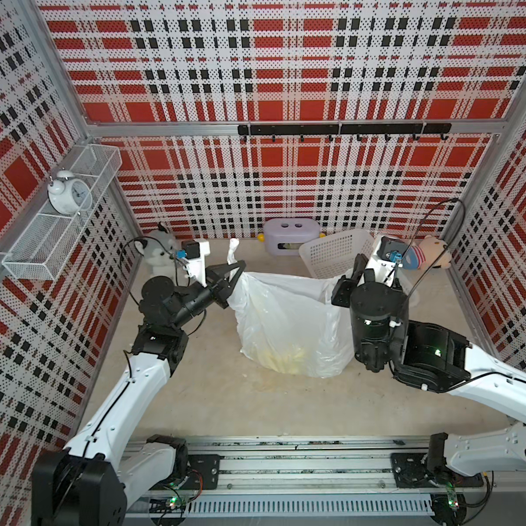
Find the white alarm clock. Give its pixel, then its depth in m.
(69, 195), 0.708 m
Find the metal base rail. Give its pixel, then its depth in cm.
(293, 481), 74.3 cm
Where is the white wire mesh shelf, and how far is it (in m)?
(42, 248), 0.700 m
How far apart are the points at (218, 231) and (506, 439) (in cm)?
105.5
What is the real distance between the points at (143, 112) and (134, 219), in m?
0.409
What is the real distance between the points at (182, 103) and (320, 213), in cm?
58.5
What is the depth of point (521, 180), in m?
0.891
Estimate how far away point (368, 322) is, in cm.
39.1
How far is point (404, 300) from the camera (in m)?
0.390
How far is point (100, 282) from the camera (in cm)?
100.7
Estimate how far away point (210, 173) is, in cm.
106.0
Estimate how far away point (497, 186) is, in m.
0.992
